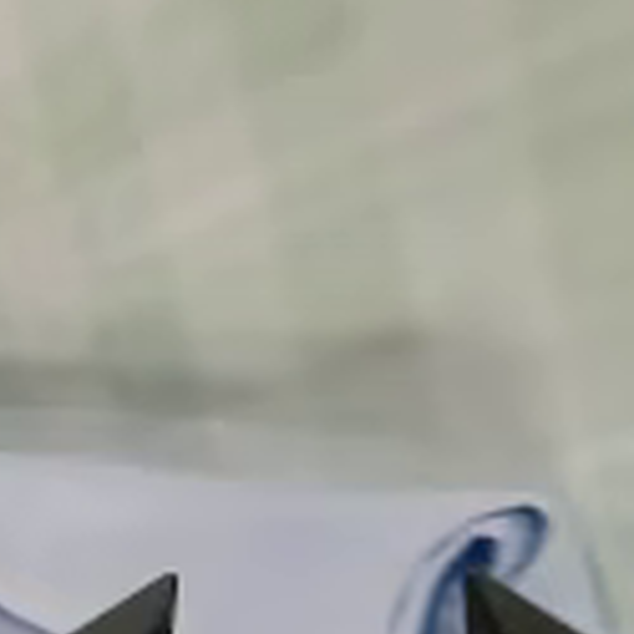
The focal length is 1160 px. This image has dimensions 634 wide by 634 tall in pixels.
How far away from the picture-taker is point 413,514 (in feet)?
1.030

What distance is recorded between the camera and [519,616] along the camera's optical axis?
0.568 ft

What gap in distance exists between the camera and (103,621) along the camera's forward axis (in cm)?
16.9

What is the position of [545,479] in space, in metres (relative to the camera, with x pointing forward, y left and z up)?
(0.291, -0.058, -0.041)

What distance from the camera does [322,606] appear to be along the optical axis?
13.18 inches

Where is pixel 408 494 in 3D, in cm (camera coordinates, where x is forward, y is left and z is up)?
(31.6, -2.5, -4.9)

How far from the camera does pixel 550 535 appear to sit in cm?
29.1

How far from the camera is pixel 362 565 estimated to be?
0.325 meters

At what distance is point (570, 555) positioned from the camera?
0.289 m

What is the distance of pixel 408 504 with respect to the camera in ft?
1.036

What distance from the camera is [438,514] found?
12.17 inches
